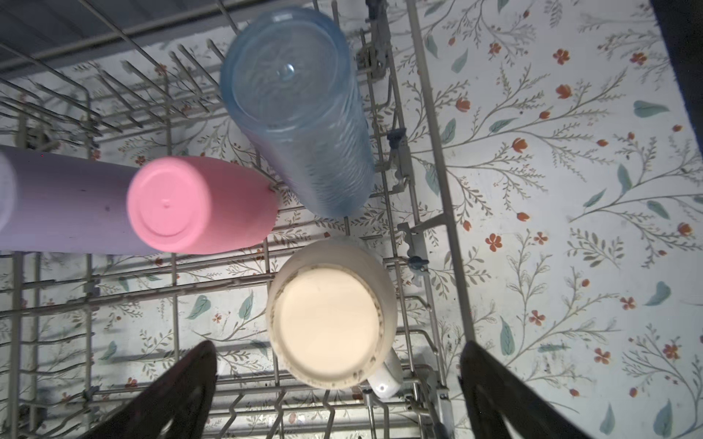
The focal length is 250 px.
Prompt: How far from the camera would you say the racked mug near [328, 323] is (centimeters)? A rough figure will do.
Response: Close to 14 cm.

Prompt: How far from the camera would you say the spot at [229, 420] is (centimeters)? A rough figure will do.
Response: Close to 28 cm.

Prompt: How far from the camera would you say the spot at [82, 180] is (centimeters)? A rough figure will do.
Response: Close to 19 cm.

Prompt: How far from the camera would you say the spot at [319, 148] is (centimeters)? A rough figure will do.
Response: Close to 13 cm.

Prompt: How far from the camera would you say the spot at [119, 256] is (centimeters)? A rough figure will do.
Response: Close to 32 cm.

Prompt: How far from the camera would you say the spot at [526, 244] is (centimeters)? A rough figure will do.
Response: Close to 26 cm.

